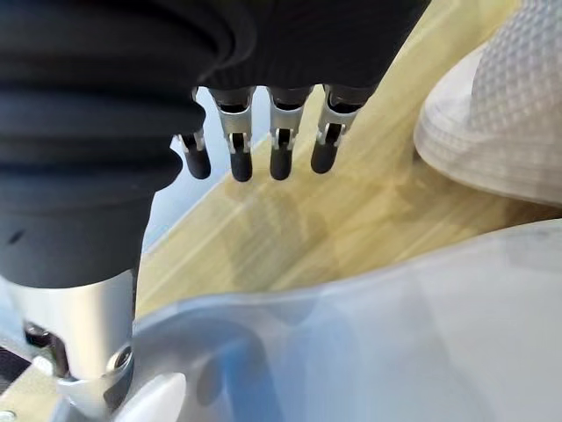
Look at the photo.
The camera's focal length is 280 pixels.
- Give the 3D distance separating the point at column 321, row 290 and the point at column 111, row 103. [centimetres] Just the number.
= 13.5
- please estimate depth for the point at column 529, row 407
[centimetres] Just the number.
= 11.0
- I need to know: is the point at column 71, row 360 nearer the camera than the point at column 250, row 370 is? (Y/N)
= Y
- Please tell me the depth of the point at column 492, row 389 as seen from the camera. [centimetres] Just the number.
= 12.0
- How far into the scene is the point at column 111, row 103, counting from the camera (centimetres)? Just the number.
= 4.7
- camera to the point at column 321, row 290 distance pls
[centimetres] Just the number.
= 15.5
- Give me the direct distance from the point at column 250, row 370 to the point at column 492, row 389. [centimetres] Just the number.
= 11.0
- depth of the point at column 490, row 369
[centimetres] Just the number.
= 12.4
